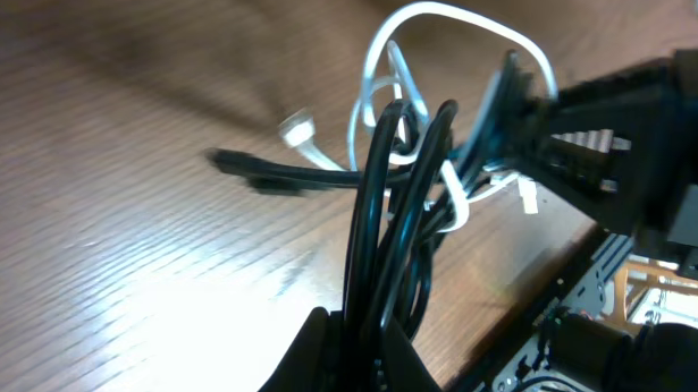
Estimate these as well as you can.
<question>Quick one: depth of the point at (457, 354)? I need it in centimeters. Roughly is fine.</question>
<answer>Roughly 35 centimeters.</answer>
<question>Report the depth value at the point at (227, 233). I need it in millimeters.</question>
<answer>221 millimeters.</answer>
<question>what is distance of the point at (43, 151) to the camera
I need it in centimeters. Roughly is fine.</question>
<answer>The point at (43, 151) sits about 17 centimeters away.</answer>
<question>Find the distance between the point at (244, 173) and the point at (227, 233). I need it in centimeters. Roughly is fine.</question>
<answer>roughly 4 centimeters</answer>
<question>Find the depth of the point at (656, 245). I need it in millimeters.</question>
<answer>Roughly 148 millimeters from the viewpoint.</answer>
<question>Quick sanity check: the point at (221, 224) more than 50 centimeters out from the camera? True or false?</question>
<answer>false</answer>
